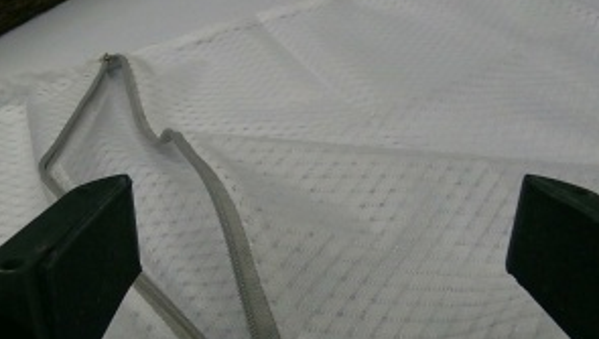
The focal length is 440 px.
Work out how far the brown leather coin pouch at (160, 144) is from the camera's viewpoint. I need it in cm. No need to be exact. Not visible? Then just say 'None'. None
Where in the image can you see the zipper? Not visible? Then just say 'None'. (230, 228)
